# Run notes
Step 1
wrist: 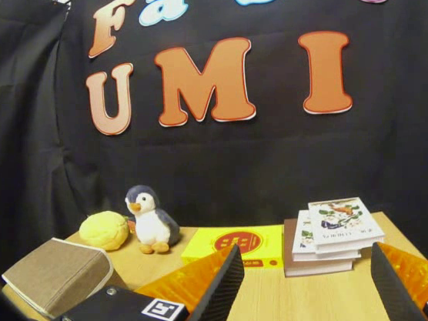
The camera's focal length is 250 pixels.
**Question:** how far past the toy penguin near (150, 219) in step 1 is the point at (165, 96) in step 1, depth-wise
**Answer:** 18.3 centimetres

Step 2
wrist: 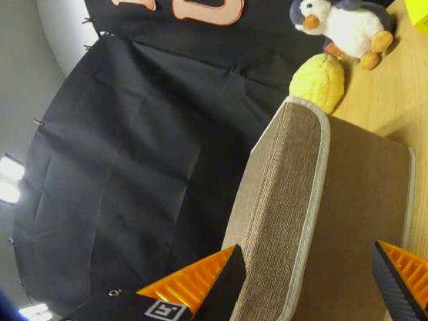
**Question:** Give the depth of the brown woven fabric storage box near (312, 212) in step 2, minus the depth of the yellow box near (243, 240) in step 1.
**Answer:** -41.8 centimetres

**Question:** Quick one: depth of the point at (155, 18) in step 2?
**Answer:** 91.3 centimetres

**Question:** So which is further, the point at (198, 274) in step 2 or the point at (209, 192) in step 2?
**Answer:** the point at (209, 192) in step 2

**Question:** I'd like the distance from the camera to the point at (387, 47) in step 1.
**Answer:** 59.6 centimetres

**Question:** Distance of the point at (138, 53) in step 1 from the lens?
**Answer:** 89.9 centimetres

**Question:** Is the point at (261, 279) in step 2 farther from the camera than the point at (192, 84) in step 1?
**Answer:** no

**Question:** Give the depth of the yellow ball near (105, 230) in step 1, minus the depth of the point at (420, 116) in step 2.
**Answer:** 46.8 centimetres

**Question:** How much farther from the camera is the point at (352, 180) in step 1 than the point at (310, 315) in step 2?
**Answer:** 57.0 centimetres

